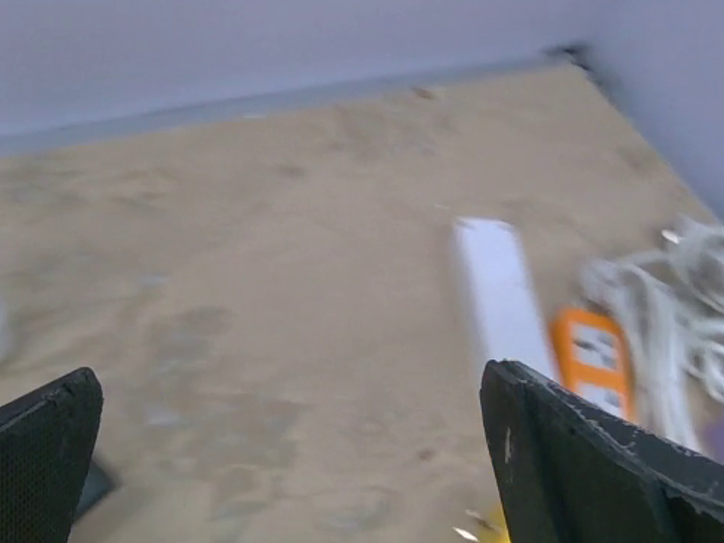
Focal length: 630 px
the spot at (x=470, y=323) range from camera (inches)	18.9
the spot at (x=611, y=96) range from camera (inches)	30.9
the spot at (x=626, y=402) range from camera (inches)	18.0
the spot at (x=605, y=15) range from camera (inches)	30.1
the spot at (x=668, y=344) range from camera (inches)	19.1
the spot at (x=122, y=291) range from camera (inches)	17.1
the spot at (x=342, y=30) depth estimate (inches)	23.1
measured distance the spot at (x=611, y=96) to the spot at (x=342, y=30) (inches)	14.9
